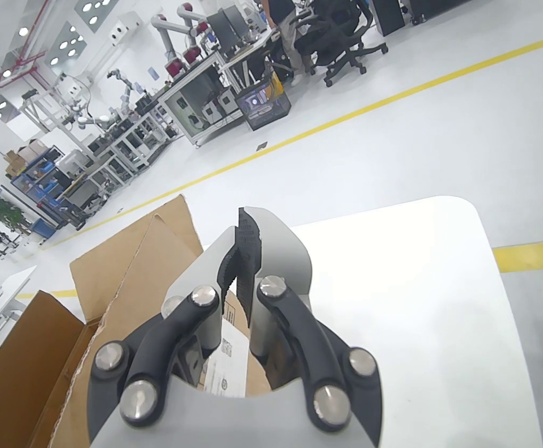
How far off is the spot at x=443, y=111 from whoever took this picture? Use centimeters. Close to 157.7 centimeters.
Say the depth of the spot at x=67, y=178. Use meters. I'd estimate 4.070 meters.
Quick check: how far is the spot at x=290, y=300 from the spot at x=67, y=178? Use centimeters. It's about 543.6 centimeters.
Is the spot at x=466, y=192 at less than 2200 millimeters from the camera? yes
